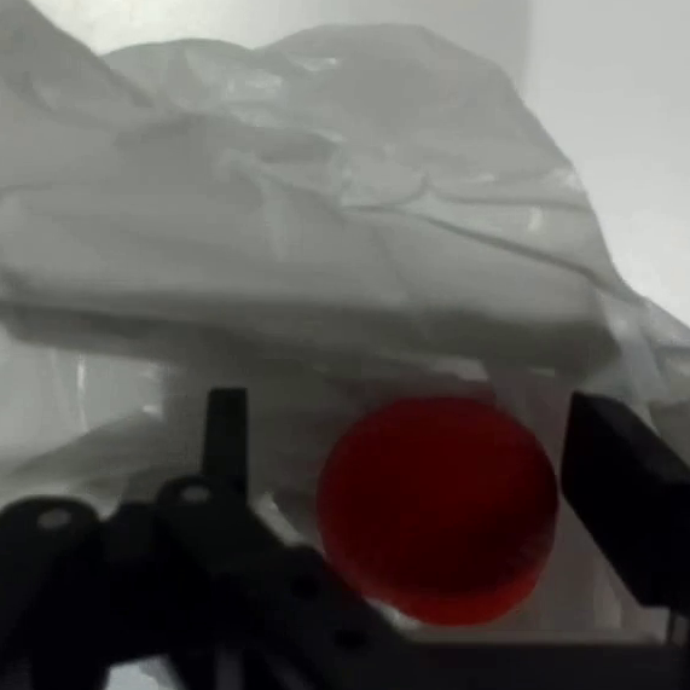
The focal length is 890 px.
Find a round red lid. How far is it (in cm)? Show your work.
Pixel: (439, 511)
Endpoints: (315, 511), (558, 511)
Size in pixels = 558 - 315 = 243 px
Actual size: about 4.5 cm
Depth = focal length * actual size / size in pixels = 890 * 4.5 / 243 = 16.5 cm
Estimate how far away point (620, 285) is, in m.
0.19
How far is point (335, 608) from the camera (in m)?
0.09
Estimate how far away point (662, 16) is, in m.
0.18
